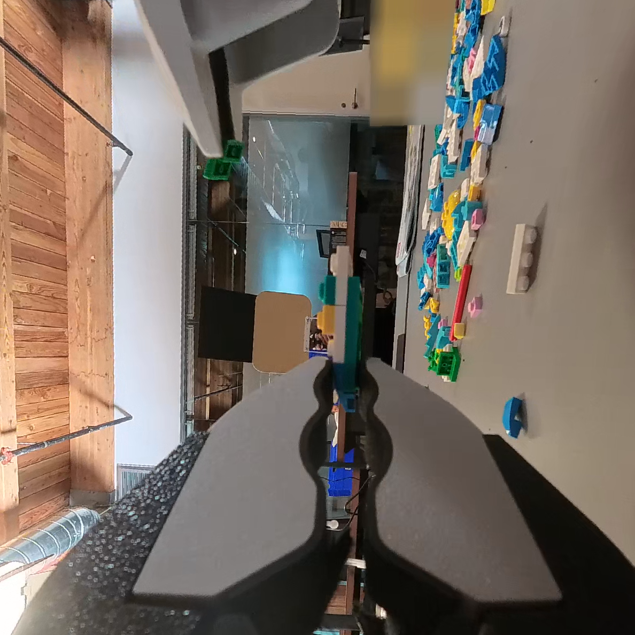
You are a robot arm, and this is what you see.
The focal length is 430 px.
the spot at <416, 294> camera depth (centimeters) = 47.8
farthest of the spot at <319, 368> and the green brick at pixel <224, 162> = green brick at pixel <224, 162>
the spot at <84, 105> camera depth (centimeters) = 430.8
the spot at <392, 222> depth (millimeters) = 2254
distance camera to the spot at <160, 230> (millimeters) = 4277
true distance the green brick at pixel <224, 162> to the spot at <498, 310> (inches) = 5.1
